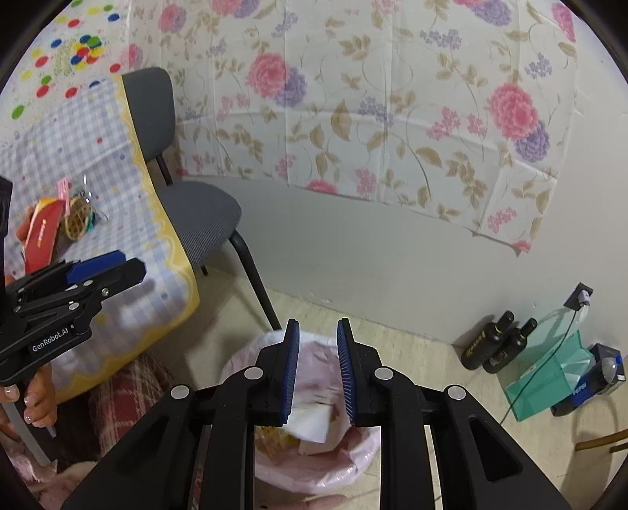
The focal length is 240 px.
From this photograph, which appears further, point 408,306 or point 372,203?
point 408,306

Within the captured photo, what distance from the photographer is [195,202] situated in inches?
14.88

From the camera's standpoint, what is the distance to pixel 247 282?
2.915 ft

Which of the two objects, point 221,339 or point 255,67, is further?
point 221,339

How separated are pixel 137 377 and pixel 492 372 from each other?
0.907 metres

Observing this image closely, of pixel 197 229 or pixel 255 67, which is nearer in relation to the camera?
pixel 197 229

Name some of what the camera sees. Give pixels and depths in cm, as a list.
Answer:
- crinkly pink bin bag [314, 467]: 34.8 cm

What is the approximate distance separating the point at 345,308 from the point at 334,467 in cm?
53.3

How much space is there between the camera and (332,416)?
0.401m

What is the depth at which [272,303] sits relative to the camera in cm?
81.6

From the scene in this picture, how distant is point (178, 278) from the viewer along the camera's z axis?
27.5 cm

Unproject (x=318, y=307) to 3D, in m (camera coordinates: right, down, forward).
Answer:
(0.007, 0.135, 0.804)

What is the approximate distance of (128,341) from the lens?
0.776 ft

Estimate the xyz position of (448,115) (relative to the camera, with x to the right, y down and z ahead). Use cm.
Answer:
(23.7, -27.3, 32.4)

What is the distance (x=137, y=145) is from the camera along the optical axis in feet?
1.334

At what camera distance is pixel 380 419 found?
64 millimetres

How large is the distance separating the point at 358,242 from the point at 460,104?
1.298 feet

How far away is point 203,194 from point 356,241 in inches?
14.40
